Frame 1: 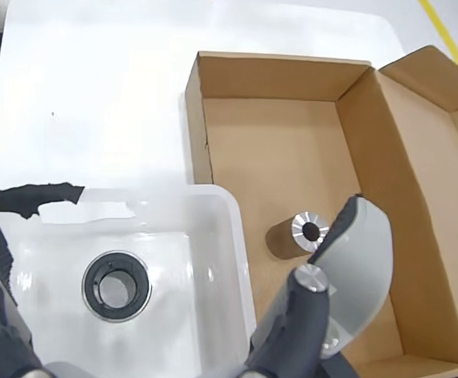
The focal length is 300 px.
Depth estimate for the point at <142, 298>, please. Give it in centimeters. 20.7 cm
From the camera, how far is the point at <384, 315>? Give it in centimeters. 34.3 cm
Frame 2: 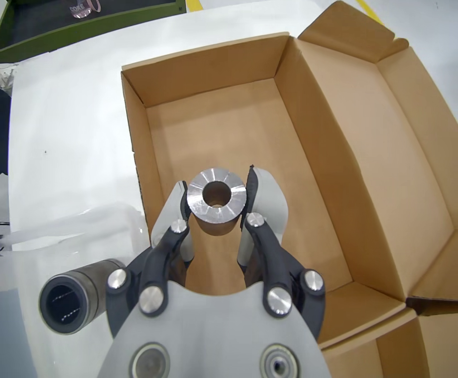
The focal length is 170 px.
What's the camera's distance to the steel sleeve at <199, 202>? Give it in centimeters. 10.6 cm
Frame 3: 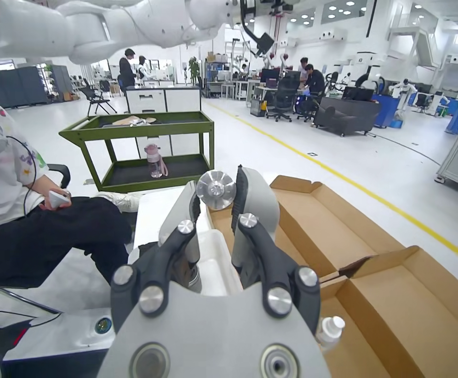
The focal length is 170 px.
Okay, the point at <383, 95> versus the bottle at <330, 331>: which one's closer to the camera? the bottle at <330, 331>
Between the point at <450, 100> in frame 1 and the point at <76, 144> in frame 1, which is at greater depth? the point at <450, 100> in frame 1
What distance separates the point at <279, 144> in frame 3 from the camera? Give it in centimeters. 259.4 cm
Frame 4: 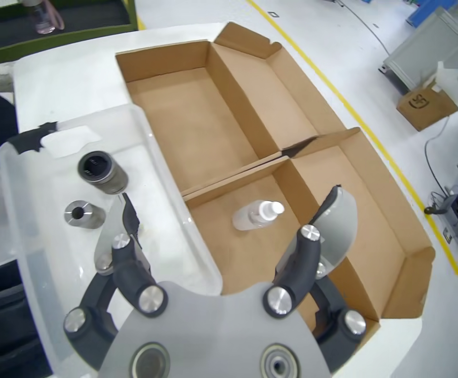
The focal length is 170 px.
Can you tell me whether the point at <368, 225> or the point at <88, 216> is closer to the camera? the point at <88, 216>
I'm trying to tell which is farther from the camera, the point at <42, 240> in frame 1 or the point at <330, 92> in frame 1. the point at <330, 92> in frame 1
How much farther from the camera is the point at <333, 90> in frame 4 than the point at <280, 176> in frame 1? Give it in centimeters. 112.4 cm
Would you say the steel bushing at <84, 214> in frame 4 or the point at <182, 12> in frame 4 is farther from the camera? the point at <182, 12> in frame 4
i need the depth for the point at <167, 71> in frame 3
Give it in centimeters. 504.2 cm
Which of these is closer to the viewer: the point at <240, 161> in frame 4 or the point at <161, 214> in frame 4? the point at <161, 214> in frame 4
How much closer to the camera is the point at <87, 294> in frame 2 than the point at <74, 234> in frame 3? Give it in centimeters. 33.3 cm
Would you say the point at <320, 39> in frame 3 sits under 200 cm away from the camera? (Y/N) N
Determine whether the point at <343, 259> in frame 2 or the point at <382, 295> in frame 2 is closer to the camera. the point at <382, 295> in frame 2
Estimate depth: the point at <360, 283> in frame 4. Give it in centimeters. 26.5 cm
